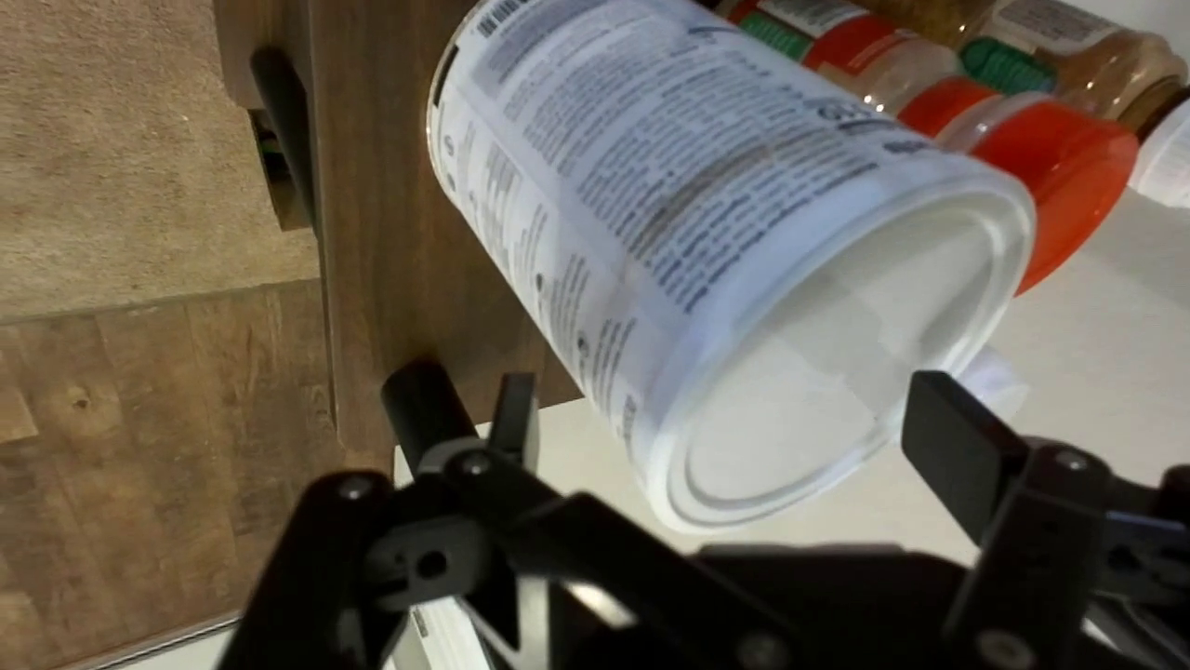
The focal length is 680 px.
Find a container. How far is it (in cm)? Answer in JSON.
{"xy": [669, 177], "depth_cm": 13.6}
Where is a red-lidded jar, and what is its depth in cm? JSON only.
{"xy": [1068, 168], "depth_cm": 16.0}
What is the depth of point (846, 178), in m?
0.121
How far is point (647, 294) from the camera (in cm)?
13.1
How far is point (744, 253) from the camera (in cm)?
12.0
